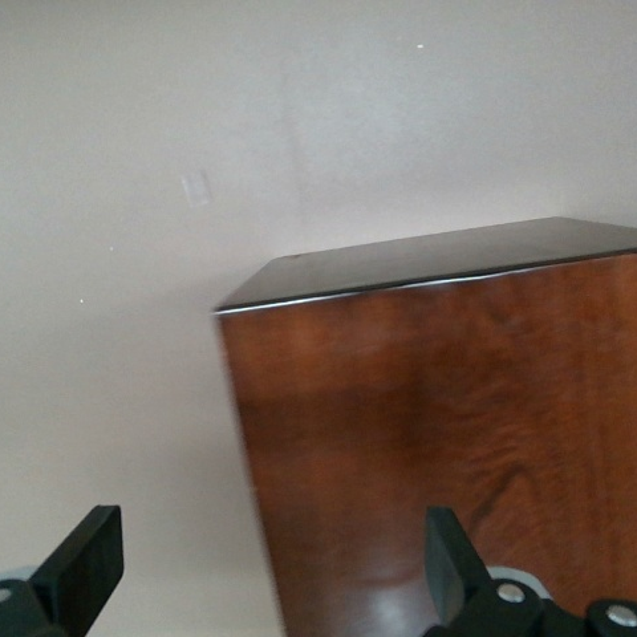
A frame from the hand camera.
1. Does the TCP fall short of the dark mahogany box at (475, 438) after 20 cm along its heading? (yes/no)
no
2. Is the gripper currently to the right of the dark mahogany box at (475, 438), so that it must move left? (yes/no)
no
